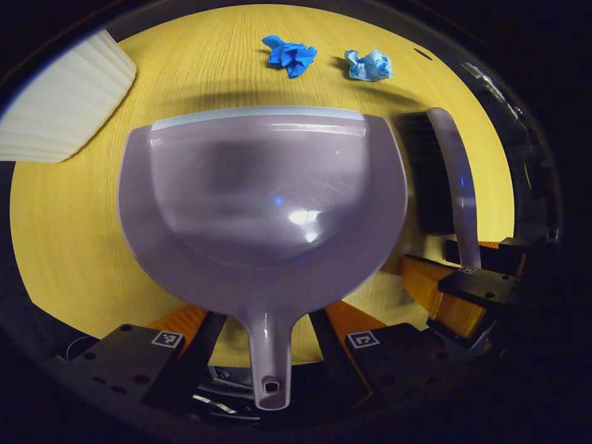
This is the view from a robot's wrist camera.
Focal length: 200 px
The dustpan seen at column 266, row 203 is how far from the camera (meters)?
Estimated at 0.144 m.
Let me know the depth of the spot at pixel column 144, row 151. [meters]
Around 0.117 m.
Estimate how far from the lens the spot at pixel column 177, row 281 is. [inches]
4.0 in or so.
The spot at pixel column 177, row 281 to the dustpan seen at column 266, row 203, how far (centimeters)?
Best guess: 8.8 cm.
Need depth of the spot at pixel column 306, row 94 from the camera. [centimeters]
Around 15.3 cm.
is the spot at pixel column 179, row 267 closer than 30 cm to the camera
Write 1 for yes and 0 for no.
1
